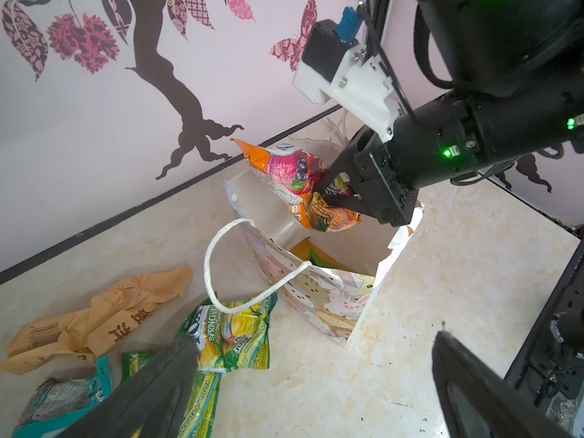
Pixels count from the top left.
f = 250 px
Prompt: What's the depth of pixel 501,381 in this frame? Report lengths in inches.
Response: roughly 3 in

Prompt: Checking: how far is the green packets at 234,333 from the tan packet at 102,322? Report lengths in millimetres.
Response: roughly 203 mm

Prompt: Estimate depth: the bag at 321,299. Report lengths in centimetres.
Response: roughly 30 cm

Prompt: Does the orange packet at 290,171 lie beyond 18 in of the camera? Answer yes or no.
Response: no

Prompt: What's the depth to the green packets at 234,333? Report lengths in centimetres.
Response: roughly 42 cm

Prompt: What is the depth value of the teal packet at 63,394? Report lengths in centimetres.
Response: roughly 39 cm

